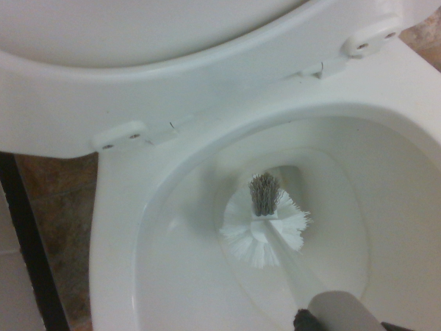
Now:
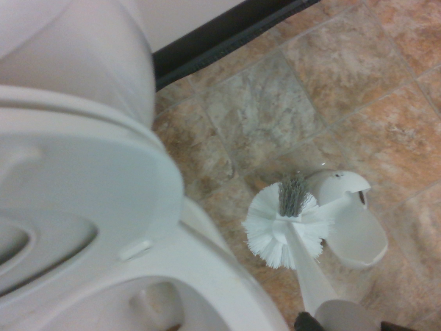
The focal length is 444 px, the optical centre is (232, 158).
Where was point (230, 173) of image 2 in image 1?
hidden
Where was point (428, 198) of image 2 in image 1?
out of view
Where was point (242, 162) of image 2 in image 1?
hidden
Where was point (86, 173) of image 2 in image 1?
out of view
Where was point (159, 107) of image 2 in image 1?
out of view
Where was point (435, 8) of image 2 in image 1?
out of view
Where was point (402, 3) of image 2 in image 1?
out of view
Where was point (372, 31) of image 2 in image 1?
out of view
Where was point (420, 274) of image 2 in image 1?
out of view
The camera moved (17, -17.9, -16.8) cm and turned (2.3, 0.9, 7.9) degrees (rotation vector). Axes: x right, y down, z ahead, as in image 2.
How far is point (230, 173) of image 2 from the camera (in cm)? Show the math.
Match in image 1: hidden, so can't triangulate
Depth ≈ 90.5 cm
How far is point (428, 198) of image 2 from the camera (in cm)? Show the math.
Match in image 1: out of view, so can't triangulate
Depth ≈ 86.0 cm
